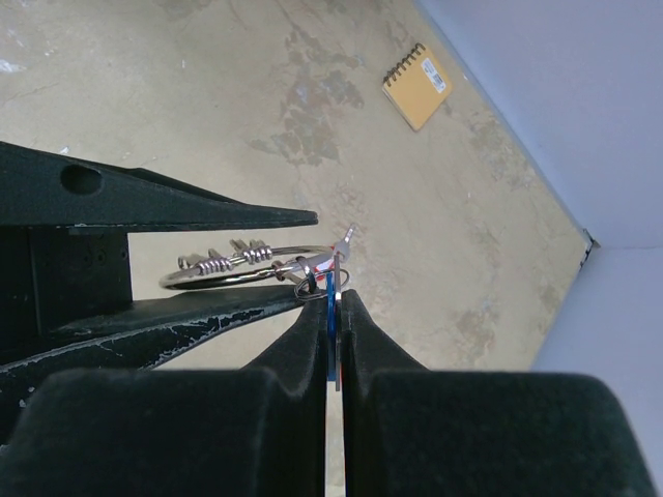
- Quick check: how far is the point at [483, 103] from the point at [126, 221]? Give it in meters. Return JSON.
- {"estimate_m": 0.66}
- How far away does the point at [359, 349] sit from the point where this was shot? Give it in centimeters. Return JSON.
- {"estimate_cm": 9}
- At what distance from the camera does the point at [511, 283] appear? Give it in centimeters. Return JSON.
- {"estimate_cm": 67}
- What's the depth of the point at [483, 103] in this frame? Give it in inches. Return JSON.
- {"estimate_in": 26}
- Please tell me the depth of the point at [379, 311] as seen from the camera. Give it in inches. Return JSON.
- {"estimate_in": 22}
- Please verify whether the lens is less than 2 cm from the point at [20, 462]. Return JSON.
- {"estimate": false}
